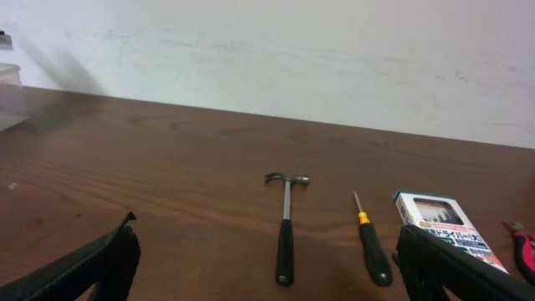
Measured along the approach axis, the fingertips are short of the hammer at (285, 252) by 14.6cm.
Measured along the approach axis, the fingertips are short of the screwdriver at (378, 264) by 13.5cm.
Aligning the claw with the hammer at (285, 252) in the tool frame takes 2.1cm right and 14.9cm down.
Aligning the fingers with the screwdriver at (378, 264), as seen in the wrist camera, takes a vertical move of 15.5cm down.
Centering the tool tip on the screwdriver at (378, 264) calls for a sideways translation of 11.7cm right.
